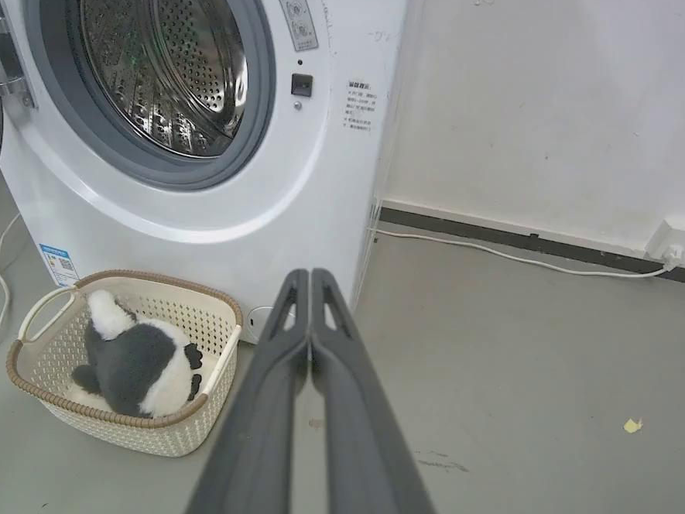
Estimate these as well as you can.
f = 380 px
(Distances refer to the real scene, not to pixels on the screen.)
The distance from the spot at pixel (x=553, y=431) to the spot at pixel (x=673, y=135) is 66 centimetres.
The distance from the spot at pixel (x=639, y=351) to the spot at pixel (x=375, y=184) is 74 centimetres.
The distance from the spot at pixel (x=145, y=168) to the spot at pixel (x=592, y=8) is 84 centimetres.
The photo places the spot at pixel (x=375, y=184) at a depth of 44 centimetres.
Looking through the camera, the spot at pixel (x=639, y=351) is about 82 centimetres away.
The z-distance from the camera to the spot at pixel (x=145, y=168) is 52 centimetres.
